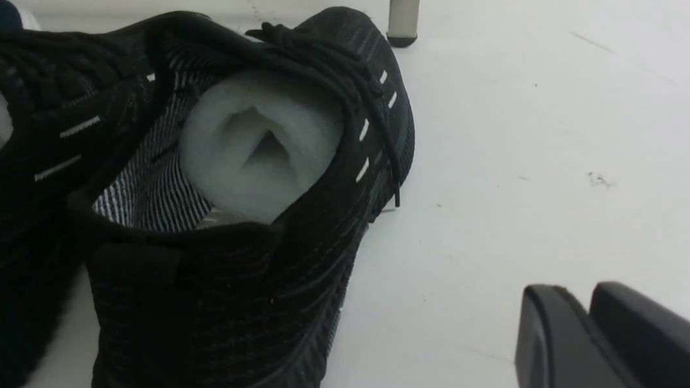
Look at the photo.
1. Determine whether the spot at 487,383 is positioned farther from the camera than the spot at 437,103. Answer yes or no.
No.
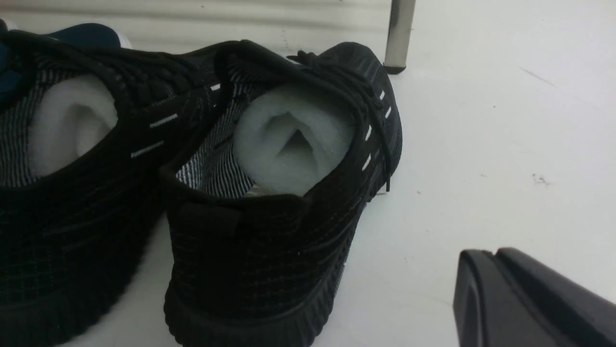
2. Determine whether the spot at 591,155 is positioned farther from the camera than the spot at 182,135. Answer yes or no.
Yes.
